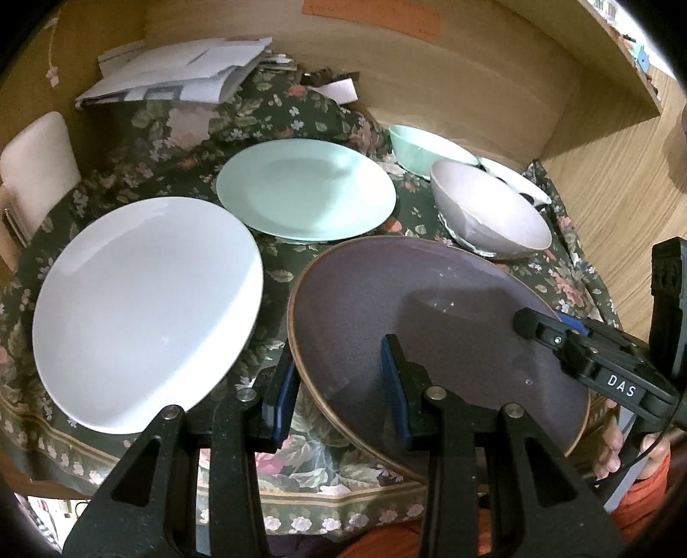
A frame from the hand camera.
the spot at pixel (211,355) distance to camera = 0.127m.
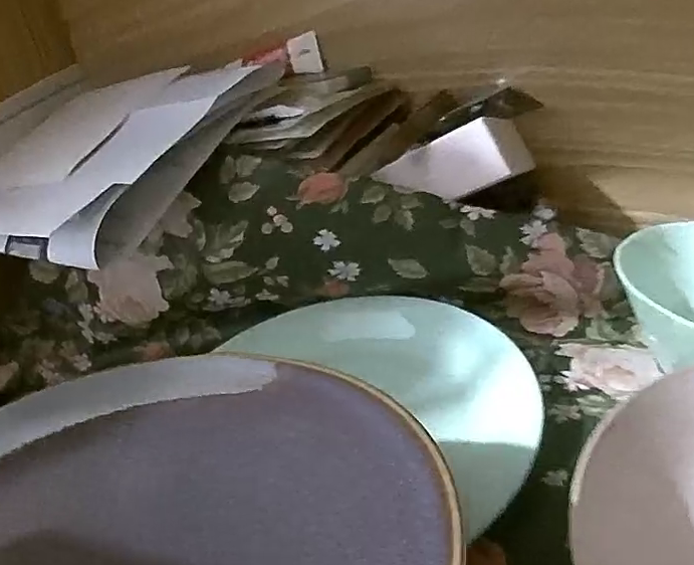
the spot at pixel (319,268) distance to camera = 0.315m.
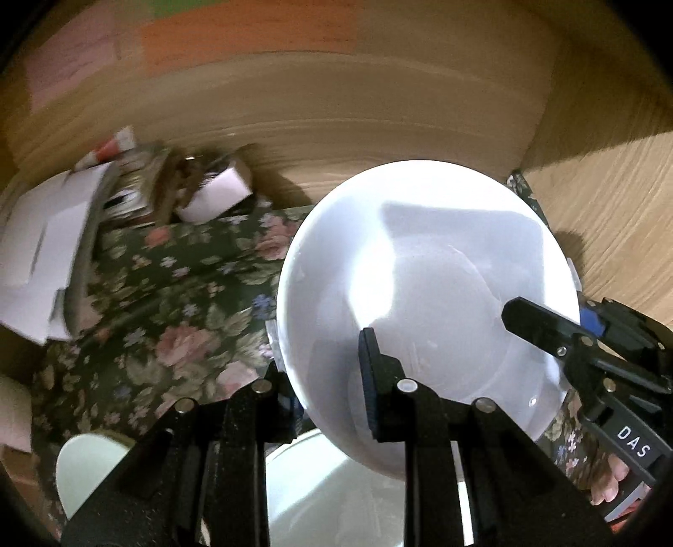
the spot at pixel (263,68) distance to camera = 0.183m.
